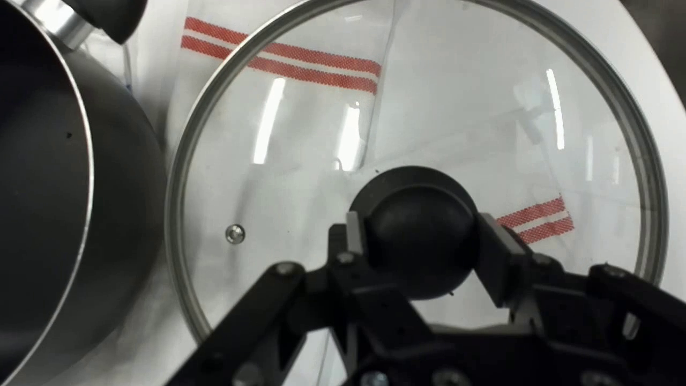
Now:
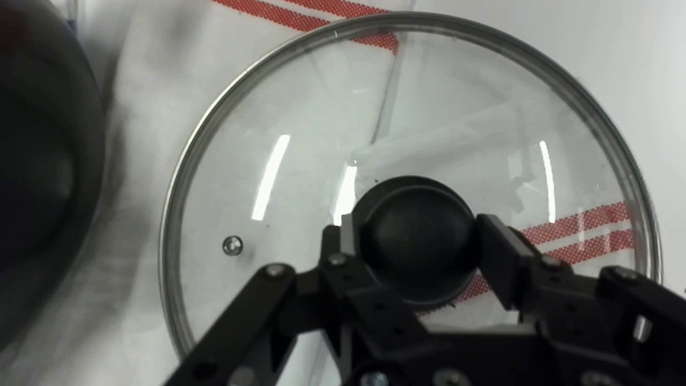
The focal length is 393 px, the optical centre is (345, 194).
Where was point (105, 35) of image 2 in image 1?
[154, 93]
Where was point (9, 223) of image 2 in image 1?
[125, 246]
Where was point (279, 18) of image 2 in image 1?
[285, 72]
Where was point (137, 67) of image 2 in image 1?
[182, 118]
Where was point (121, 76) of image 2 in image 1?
[171, 126]
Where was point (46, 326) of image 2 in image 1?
[136, 313]
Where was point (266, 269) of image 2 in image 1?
on the gripper
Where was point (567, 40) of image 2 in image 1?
[510, 72]
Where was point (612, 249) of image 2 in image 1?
[546, 233]
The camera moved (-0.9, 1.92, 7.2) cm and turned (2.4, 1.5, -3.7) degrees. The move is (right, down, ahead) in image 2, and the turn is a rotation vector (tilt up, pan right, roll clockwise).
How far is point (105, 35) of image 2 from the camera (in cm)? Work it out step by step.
Same point in image 1: (154, 93)
Lens distortion: small
Corrected for the turn = (154, 93) rotated by (-2.4, -1.5, 3.7) degrees = (150, 97)
Disparity in y = 97 − 35 = 62 px
Pixels from centre = 97 − 194 = -97 px
Depth = (focal length × move down − pixels from centre × move ahead) ÷ disparity = (393 × 1.92 − (-97) × 7.2) ÷ 62 = (754.56 − (-698.4)) ÷ 62 = 1452.96 ÷ 62 = 23.4 cm
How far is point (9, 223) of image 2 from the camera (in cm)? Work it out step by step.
Same point in image 1: (125, 246)
Lens distortion: small
Corrected for the turn = (125, 246) rotated by (-2.4, -1.5, 3.7) degrees = (106, 249)
Disparity in x = 106 − 9 = 97 px
Pixels from centre = 106 − 345 = -239 px
Depth = (focal length × move right − pixels from centre × move ahead) ÷ disparity = (393 × (-0.9) − (-239) × 7.2) ÷ 97 = (-353.7 − (-1720.8)) ÷ 97 = 1367.1 ÷ 97 = 14.1 cm
